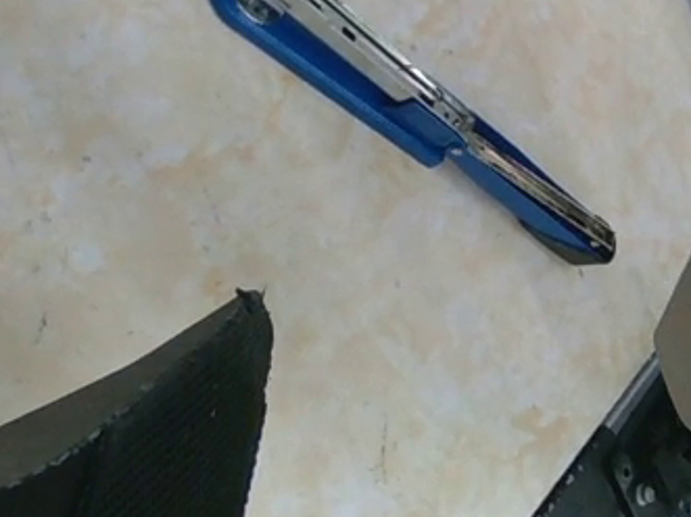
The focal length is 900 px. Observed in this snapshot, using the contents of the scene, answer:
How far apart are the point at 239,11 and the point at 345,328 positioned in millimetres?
154

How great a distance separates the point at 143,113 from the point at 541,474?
0.975ft

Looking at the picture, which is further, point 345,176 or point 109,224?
point 345,176

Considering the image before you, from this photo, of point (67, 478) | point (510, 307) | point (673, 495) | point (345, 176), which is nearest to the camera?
point (67, 478)

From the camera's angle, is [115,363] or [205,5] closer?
[115,363]

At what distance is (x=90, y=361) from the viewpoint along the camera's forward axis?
35.8cm

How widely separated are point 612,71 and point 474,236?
0.680 feet

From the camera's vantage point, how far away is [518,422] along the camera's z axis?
1.666ft

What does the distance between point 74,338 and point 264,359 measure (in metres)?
0.225

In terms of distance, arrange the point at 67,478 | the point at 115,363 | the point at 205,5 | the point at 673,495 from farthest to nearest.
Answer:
the point at 673,495, the point at 205,5, the point at 115,363, the point at 67,478

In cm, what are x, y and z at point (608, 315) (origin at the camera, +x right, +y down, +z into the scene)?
(17.3, 3.8, 57.6)

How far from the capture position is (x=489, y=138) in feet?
1.590

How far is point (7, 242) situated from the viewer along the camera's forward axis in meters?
0.344

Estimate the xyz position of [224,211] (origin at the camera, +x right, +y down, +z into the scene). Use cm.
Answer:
(-5.0, -2.1, 40.2)

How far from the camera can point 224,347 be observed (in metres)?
0.124

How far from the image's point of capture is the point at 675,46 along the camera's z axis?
68.9 cm

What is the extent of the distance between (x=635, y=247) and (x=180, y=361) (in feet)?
1.788

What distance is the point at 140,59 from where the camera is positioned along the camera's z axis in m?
0.385

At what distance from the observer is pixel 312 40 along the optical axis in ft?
1.421

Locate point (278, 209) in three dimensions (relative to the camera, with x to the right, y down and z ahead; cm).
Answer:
(-2.9, -2.3, 42.1)

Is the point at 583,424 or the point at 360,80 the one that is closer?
the point at 360,80

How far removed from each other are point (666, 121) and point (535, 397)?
0.270m

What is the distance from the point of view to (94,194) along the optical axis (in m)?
0.367
